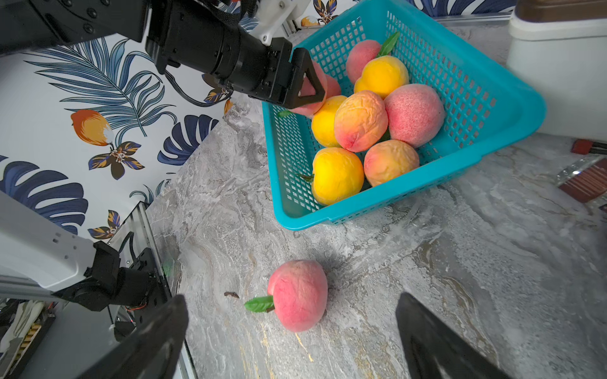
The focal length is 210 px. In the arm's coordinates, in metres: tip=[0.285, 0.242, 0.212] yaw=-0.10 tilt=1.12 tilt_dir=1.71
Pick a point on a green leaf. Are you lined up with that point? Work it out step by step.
Green leaf: pixel (258, 304)
Where the gripper would land if lowered straight down: (371, 328)
Error right in the image: about -0.117 m
Error up in the image: about 0.020 m
Image right, in the arm's axes = (cos(yaw), sin(yaw)) = (cos(-0.10), sin(-0.10)) = (0.995, -0.100)
Image up, in the arm's axes = (-sin(yaw), cos(yaw)) = (0.100, 0.995)
Move = error right * image right + error up * image up = -0.117 * (0.995, -0.100) + 0.020 * (0.100, 0.995) = (-0.114, 0.032) m
New position = tip + move = (0.285, 0.242) + (-0.114, 0.032) = (0.171, 0.274) m
Distance to move = sqrt((-0.114)^2 + 0.032^2) = 0.118 m
Lined up (within 0.02 m)? 0.118 >= 0.02, so no
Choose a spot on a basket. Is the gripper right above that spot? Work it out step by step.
Basket: pixel (496, 111)
Where the gripper would land if lowered straight down: (371, 328)
Error right in the image: about 0.165 m
Error up in the image: about 0.161 m
Image right, in the arm's axes = (cos(yaw), sin(yaw)) = (cos(-0.10), sin(-0.10)) = (0.995, -0.100)
Image up, in the arm's axes = (-sin(yaw), cos(yaw)) = (0.100, 0.995)
Move = error right * image right + error up * image up = 0.165 * (0.995, -0.100) + 0.161 * (0.100, 0.995) = (0.180, 0.144) m
New position = tip + move = (0.285, 0.242) + (0.180, 0.144) = (0.465, 0.386) m
Distance to move = sqrt(0.180^2 + 0.144^2) = 0.231 m
Lined up (within 0.02 m)? 0.231 >= 0.02, so no
